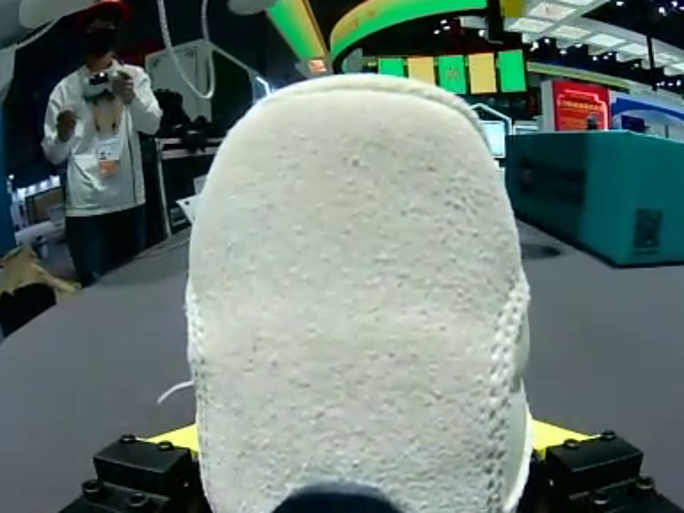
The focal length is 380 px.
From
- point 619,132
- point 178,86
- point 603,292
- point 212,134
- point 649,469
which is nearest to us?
point 649,469

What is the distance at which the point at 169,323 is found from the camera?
276mm

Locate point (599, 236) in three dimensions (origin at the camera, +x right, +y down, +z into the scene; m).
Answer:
(0.281, -0.027, 0.345)

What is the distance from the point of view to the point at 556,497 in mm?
58

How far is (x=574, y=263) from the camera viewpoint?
1.101ft

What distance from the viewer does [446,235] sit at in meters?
0.059

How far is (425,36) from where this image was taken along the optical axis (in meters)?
6.058

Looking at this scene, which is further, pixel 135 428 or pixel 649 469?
pixel 135 428

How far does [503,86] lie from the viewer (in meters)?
5.792

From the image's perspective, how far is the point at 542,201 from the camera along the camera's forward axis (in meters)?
0.488

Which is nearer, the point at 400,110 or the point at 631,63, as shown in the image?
the point at 400,110

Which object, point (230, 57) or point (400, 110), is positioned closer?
point (400, 110)

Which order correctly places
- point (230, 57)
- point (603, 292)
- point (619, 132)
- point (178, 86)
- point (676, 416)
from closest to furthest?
point (676, 416) < point (603, 292) < point (619, 132) < point (178, 86) < point (230, 57)

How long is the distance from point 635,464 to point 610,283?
284mm

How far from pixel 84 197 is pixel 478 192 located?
1399 millimetres

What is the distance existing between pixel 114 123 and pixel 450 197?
1427 millimetres

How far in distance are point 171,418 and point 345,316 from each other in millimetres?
153

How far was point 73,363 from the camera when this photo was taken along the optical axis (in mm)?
217

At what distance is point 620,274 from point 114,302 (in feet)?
1.664

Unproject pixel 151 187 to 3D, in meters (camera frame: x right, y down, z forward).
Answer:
(-1.049, -0.394, 1.872)

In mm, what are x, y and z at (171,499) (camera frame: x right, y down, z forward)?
(-38, 51, 62)

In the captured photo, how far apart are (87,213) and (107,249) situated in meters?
0.154

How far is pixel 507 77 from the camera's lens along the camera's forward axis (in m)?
5.764
